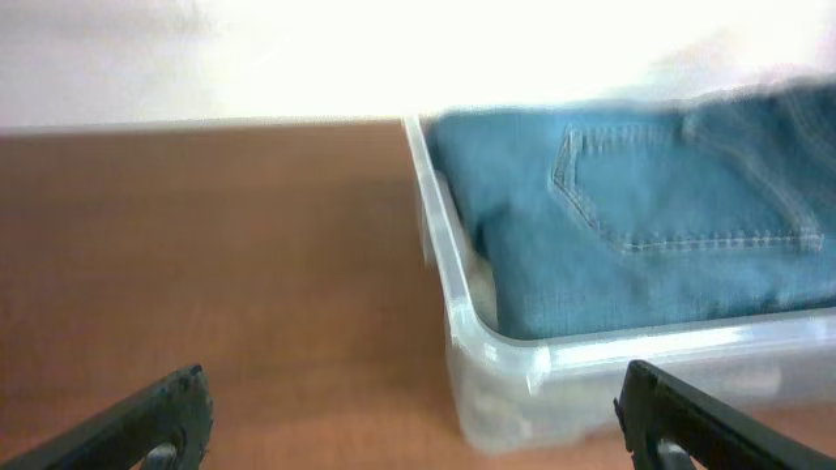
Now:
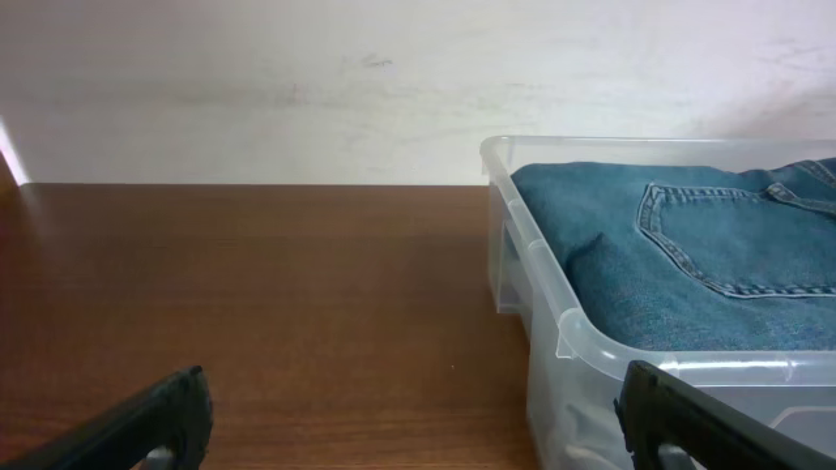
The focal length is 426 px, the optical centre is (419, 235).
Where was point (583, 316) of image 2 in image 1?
[470, 308]
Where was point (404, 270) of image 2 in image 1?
[332, 221]
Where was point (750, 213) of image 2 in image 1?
[661, 157]
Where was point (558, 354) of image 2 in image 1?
[453, 341]
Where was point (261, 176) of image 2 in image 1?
[174, 118]
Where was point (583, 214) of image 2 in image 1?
[496, 173]
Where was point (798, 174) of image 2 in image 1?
[710, 111]
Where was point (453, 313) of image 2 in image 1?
[381, 266]
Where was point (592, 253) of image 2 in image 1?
[499, 220]
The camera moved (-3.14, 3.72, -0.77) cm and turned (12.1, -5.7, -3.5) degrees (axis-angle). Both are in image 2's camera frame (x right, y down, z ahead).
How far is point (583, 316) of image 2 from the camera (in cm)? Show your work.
In image 1: (470, 308)
Lens distortion: small
Without the rotation = (470, 308) rotated by (-12.1, 5.7, 3.5) degrees = (511, 412)
Parallax in y = 412 - 316 = 96 px
Pixels from centre = 412 - 235 = 177 px
Depth = (focal length * move down - pixels from centre * move ahead) / parallax = (426 * 3.72 - 177 * (-0.77)) / 96 = (1584.72 - (-136.29)) / 96 = 1721.01 / 96 = 17.9 cm
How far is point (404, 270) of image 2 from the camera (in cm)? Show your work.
In image 1: (332, 221)
Lens distortion: small
Without the rotation = (332, 221) rotated by (-12.1, 5.7, 3.5) degrees = (373, 307)
Parallax in y = 307 - 270 = 37 px
Pixels from centre = 307 - 235 = 72 px
Depth = (focal length * move down - pixels from centre * move ahead) / parallax = (426 * 3.72 - 72 * (-0.77)) / 37 = (1584.72 - (-55.44)) / 37 = 1640.16 / 37 = 44.3 cm
